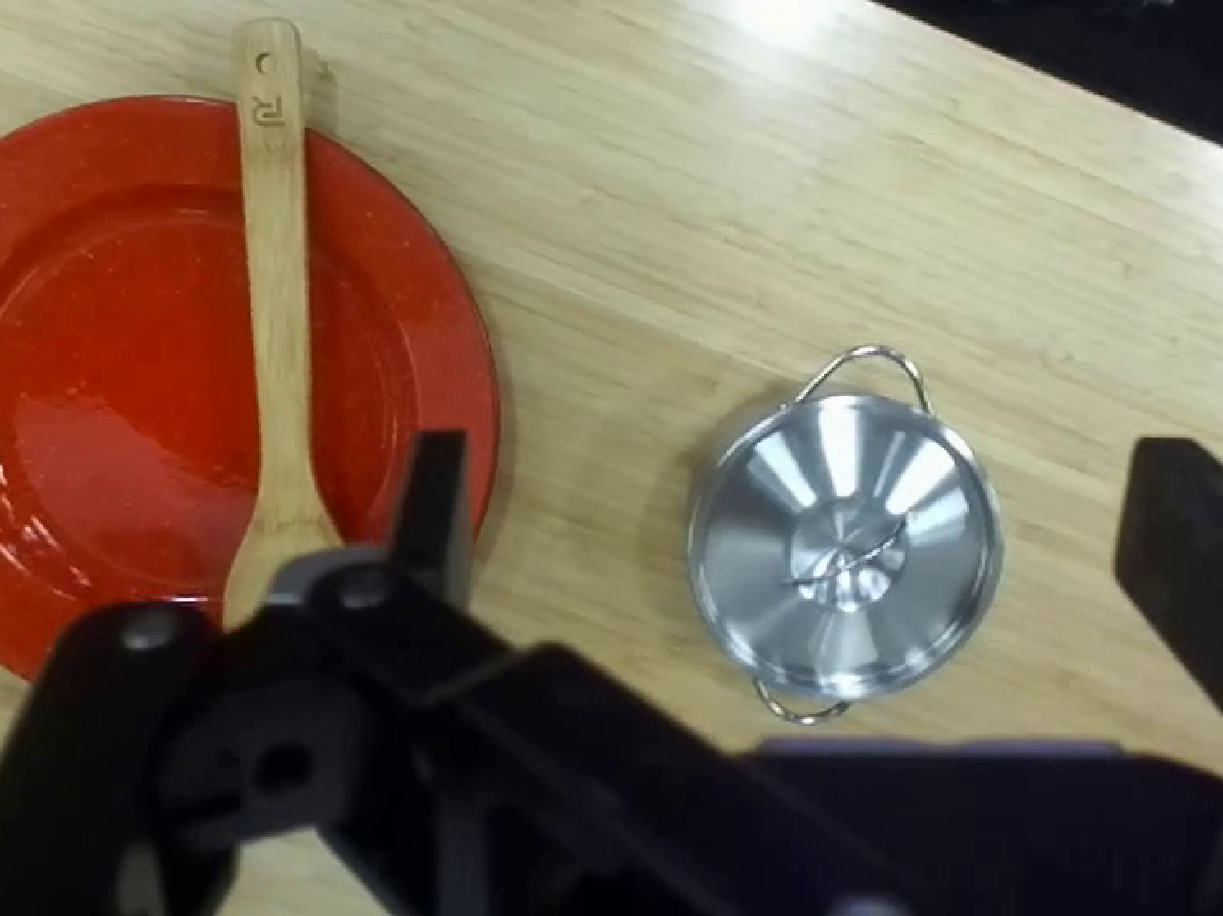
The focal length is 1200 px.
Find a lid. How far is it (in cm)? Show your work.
Pixel: (847, 544)
Opposite edges: (713, 630), (973, 454)
Apparent span = sqrt((973 - 713)**2 + (630 - 454)**2) = 314 px
Physical span ~ 12.0 cm
Depth = focal length * physical span / apparent span = 1200 * 12.0 / 314 = 45.9 cm
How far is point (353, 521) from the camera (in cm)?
51.2
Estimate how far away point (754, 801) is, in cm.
8.0
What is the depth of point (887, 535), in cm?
45.9
